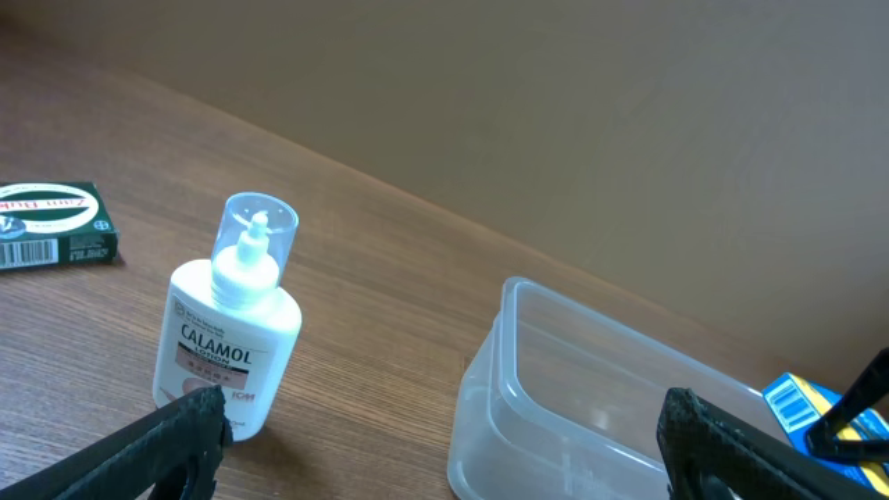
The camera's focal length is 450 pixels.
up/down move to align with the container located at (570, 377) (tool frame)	Down: 0.181 m
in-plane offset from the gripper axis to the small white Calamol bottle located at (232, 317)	Left: 0.091 m, down: 0.039 m
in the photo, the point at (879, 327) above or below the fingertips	Above
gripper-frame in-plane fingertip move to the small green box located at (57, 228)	Left: 0.241 m, down: 0.037 m
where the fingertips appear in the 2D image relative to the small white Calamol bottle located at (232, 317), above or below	Below
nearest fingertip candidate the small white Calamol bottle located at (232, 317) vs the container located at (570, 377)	The small white Calamol bottle
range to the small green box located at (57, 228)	0.277 m
